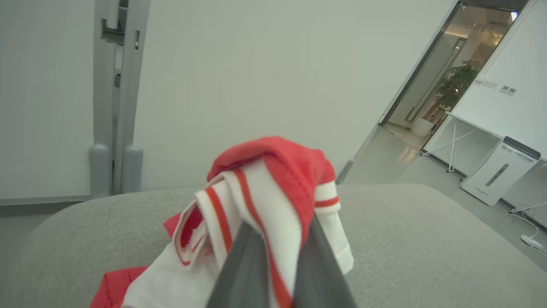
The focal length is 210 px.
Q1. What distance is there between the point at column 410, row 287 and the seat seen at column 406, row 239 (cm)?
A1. 11.3 cm

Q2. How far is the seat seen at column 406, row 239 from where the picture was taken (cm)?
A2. 38.0 cm

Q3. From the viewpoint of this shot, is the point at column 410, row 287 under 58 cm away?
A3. yep

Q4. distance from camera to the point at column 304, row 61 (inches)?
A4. 24.1 in

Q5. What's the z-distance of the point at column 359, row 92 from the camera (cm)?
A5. 79.9 cm

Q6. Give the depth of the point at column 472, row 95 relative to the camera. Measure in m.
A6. 2.682 m

